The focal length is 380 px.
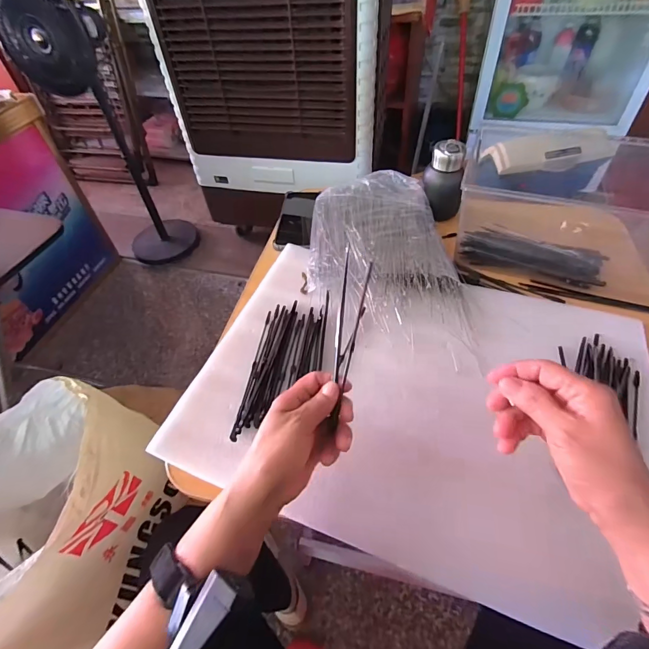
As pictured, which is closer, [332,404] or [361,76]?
[332,404]

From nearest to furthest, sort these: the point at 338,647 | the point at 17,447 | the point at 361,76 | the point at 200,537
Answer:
the point at 200,537 < the point at 17,447 < the point at 338,647 < the point at 361,76

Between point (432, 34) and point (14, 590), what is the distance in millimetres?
2380

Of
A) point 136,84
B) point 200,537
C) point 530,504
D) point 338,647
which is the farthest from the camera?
point 136,84

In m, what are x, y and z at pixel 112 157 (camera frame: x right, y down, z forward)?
(-1.243, -0.982, 2.148)

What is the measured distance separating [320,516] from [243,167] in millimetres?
1289

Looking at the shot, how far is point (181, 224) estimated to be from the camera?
5.674 feet

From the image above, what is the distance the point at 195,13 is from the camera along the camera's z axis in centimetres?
101.4

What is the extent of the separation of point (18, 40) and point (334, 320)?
4.213 feet

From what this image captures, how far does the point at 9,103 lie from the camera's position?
3.826ft

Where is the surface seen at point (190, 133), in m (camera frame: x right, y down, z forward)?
(-0.480, -0.685, 1.309)

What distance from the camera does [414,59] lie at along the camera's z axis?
1541mm

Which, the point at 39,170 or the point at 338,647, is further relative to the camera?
the point at 39,170

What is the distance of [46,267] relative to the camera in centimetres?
136.5

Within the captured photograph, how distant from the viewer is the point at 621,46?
1.501m

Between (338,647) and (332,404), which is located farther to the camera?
(338,647)

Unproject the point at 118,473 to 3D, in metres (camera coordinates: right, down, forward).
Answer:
(-0.293, 0.210, 0.554)

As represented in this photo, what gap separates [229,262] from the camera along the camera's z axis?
1.671 m

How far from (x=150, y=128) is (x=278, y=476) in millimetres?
2374

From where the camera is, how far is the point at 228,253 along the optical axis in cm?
169.2

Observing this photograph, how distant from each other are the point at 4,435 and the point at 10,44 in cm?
115.2

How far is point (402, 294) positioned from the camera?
522 millimetres

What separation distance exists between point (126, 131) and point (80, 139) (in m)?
0.434
